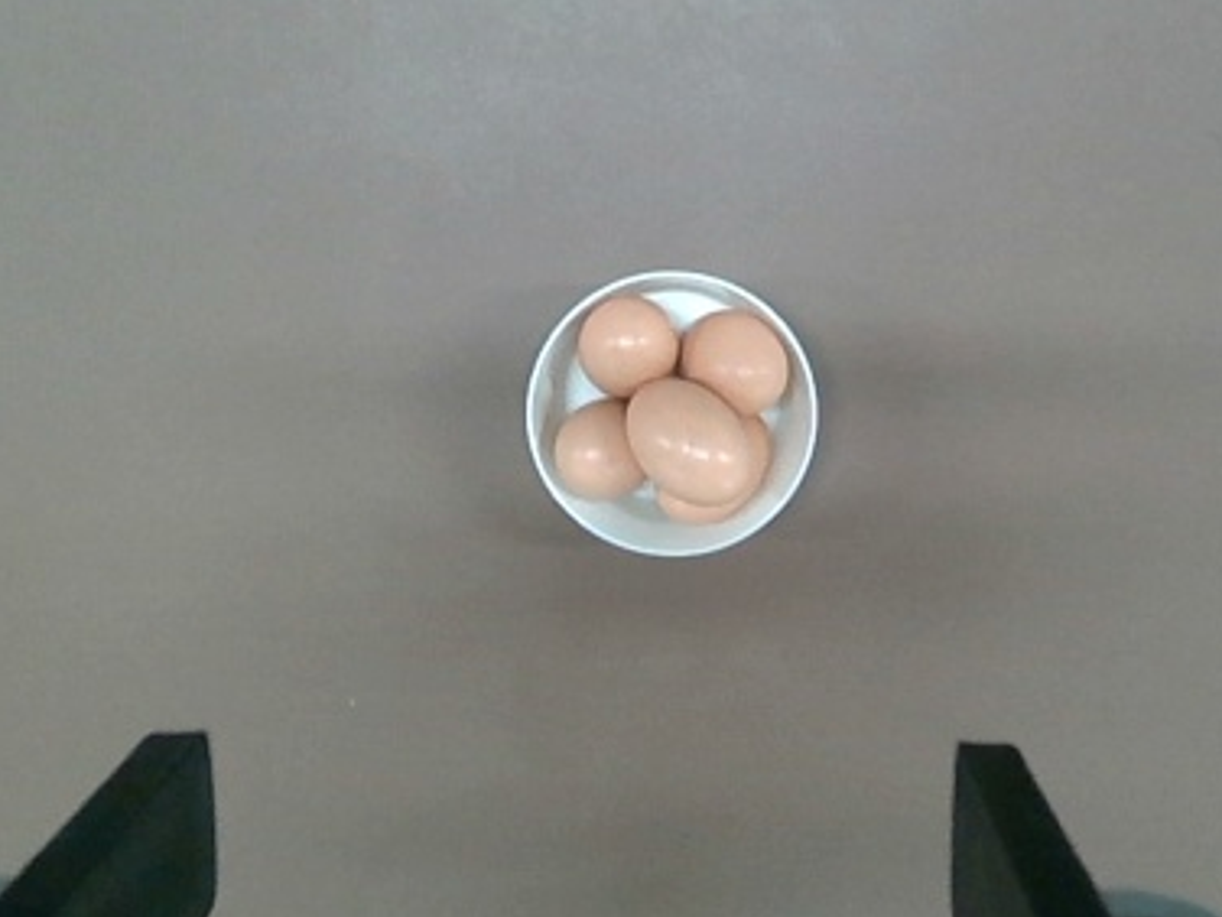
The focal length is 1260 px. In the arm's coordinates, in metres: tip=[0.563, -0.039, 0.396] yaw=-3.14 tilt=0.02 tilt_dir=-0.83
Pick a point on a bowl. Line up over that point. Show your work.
Bowl: pixel (557, 388)
Going straight down, the gripper lands at: (653, 368)
Offset right in the picture ≈ -0.041 m
Offset up in the picture ≈ -0.012 m
Picture right, in the arm's axes = (cos(yaw), sin(yaw)) = (cos(-3.14), sin(-3.14)) = (-1.000, -0.002)
Picture up, in the arm's axes = (-sin(yaw), cos(yaw)) = (0.002, -1.000)
Move = offset right × picture right + offset up × picture up = -0.041 × (-1.000, -0.002) + (-0.012) × (0.002, -1.000) = (0.041, 0.012) m
New position = tip + move = (0.563, -0.039) + (0.041, 0.012) = (0.604, -0.027) m
Length of the move = √(0.041² + 0.012²) = 0.043 m
Lined up to begin with (within 0.02 m)? 0.043 ≥ 0.02, so no
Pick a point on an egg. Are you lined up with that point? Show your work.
Egg: pixel (628, 336)
Going straight down, the gripper lands at: (653, 368)
Offset right in the picture ≈ -0.009 m
Offset up in the picture ≈ 0.014 m
Picture right, in the arm's axes = (cos(yaw), sin(yaw)) = (cos(-3.14), sin(-3.14)) = (-1.000, -0.002)
Picture up, in the arm's axes = (-sin(yaw), cos(yaw)) = (0.002, -1.000)
Move = offset right × picture right + offset up × picture up = -0.009 × (-1.000, -0.002) + 0.014 × (0.002, -1.000) = (0.009, -0.014) m
New position = tip + move = (0.563, -0.039) + (0.009, -0.014) = (0.572, -0.053) m
Length of the move = √(0.009² + (-0.014)²) = 0.017 m
Lined up (within 0.02 m)? 0.017 < 0.02, so yes
